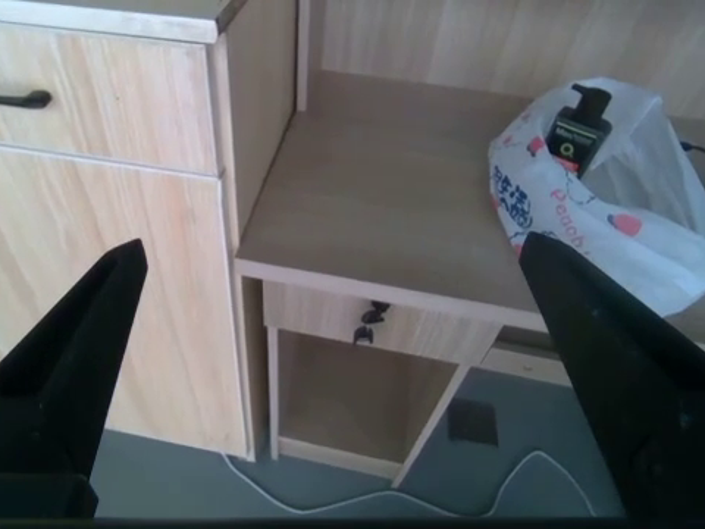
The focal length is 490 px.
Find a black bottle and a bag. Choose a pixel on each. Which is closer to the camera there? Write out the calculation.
Black bottle: at (582, 130), depth ≈ 55.2 cm
Bag: at (633, 215), depth ≈ 44.7 cm
Compare the depths: 44.7 < 55.2
Answer: bag
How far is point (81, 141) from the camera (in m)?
0.452
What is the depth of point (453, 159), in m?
0.649
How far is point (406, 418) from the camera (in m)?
0.980
